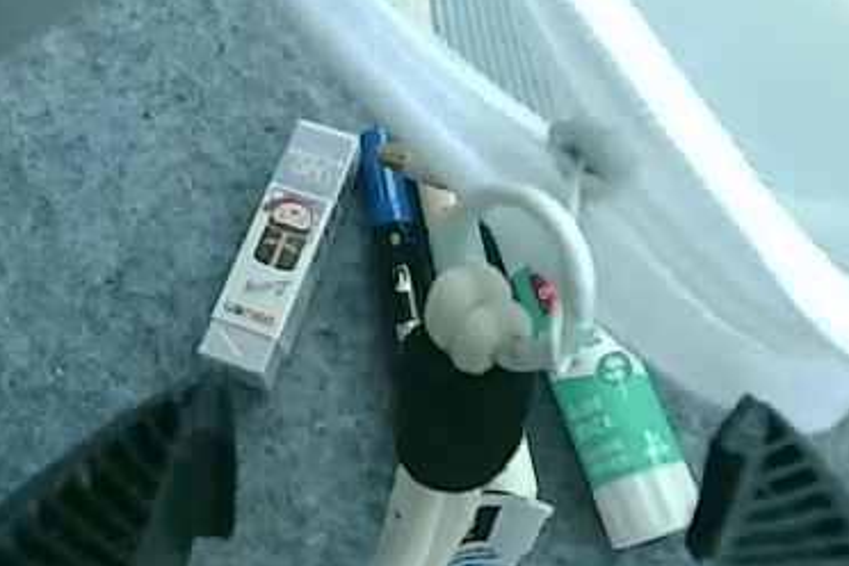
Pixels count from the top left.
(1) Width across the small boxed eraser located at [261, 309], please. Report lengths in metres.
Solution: 0.018 metres
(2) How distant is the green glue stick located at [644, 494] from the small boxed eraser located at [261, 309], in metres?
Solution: 0.085 metres
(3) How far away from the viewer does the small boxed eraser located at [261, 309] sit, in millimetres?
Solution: 221 millimetres
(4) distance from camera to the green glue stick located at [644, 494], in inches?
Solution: 7.9 inches
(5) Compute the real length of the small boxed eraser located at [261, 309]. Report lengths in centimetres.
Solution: 6.1 centimetres
